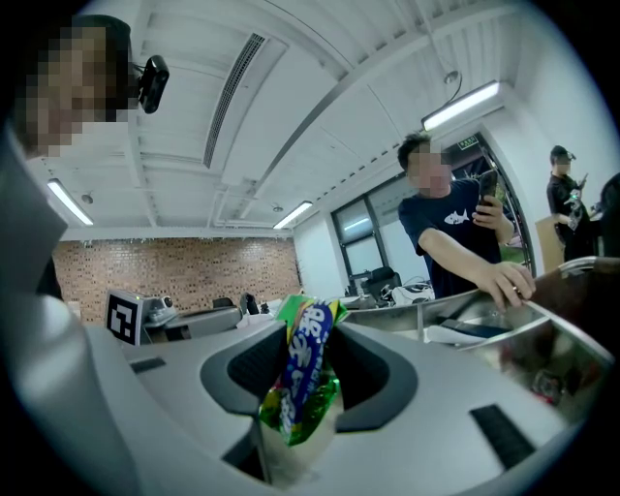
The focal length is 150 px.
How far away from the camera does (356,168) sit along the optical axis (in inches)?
104.84

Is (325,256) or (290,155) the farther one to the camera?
(325,256)

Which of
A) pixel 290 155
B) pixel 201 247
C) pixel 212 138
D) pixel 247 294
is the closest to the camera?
pixel 212 138

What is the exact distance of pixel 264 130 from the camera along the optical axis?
117.2 centimetres

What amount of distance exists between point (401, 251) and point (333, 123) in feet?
8.227

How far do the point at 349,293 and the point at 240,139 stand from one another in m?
2.622

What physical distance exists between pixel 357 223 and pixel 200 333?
349.9 centimetres

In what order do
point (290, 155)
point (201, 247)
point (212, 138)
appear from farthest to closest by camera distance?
point (201, 247), point (290, 155), point (212, 138)

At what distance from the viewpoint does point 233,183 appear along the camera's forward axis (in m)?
1.774

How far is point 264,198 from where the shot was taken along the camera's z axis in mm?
2923

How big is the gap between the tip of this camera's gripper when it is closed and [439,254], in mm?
539

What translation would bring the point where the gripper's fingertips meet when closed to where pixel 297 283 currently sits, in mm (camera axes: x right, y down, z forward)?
(-341, 1004, 4197)

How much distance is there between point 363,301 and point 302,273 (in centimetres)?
246.5

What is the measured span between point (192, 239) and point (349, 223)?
3.766 meters

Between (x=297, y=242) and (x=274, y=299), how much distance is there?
1743 mm

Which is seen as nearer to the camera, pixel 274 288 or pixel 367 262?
pixel 367 262

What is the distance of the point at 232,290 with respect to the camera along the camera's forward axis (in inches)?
124.54

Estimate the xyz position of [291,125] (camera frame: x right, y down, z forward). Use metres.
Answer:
(-0.181, -1.210, 1.194)

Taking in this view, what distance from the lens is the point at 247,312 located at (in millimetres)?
2469

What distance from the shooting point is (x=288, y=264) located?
4285mm

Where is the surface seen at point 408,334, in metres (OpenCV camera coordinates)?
(0.280, 0.246, 0.334)

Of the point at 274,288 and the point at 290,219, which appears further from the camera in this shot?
the point at 274,288

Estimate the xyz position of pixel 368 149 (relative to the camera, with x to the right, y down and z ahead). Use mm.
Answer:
(1042, -1737, 2203)

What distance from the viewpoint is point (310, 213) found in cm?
376.6

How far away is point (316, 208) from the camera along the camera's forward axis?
142.49 inches

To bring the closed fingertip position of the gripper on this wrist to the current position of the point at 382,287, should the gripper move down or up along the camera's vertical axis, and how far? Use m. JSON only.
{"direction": "down", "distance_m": 0.488}

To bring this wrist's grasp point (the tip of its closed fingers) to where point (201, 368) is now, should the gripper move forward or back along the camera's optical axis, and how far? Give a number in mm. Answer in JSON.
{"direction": "back", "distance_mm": 58}
